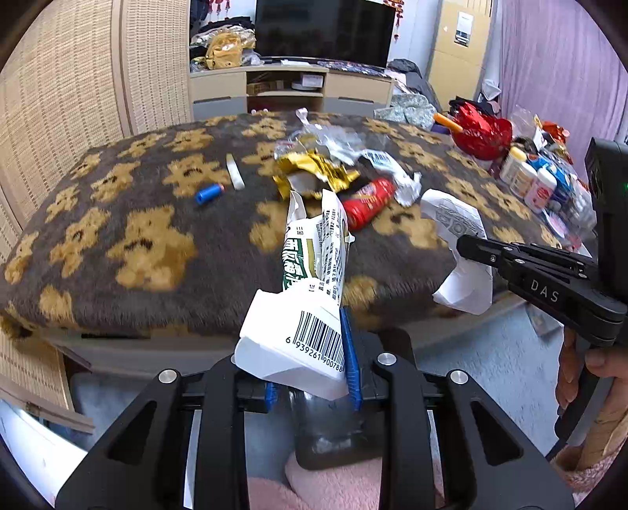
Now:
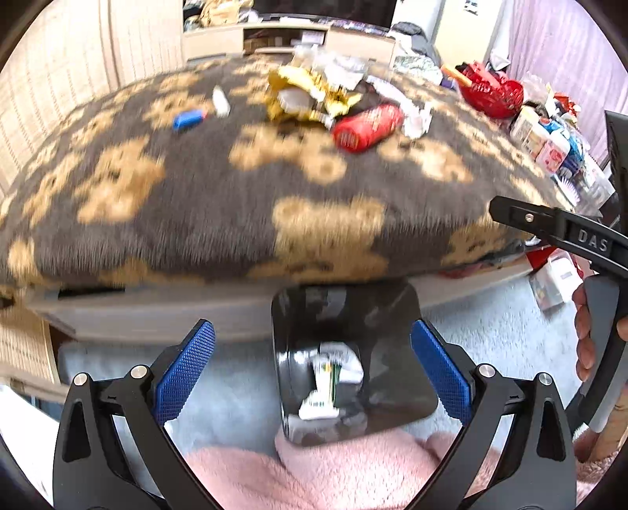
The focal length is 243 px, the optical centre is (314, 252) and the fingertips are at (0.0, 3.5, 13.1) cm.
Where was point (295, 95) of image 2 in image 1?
[302, 179]
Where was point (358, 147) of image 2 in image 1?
[356, 226]
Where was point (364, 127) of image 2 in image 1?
[361, 207]
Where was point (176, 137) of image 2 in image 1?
[200, 211]
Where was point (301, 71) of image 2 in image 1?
[307, 158]
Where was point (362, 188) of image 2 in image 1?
[359, 267]
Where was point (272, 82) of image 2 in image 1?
[282, 165]
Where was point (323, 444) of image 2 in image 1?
[329, 468]
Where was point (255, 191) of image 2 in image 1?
[274, 273]
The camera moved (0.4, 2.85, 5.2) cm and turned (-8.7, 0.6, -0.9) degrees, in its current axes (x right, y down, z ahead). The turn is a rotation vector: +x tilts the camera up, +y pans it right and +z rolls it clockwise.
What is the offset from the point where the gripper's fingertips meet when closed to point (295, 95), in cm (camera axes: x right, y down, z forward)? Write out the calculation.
Match in image 1: (302, 179)
Lens distortion: too large to triangulate
Estimated depth ≈ 19.3 cm
Right of the camera ≈ -1.8 cm
Down from the camera ≈ -14.7 cm
From the fingertips = (right, down, depth) − fingertips = (-1.8, -14.7, 19.3) − (0.0, 3.5, 13.1) = (-1.8, -18.2, 6.2) cm
If I closed now, would that point be between the fingertips? no
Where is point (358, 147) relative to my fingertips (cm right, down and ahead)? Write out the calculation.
Match in image 1: (356, 226)
Lens distortion: too large to triangulate
Estimated depth ≈ 20.0 cm
Right of the camera ≈ 3.9 cm
Down from the camera ≈ -9.4 cm
From the fingertips = (right, down, depth) − fingertips = (3.9, -9.4, 20.0) − (0.0, 3.5, 13.1) = (3.9, -12.9, 6.9) cm
If I closed now, would that point be between the fingertips? no
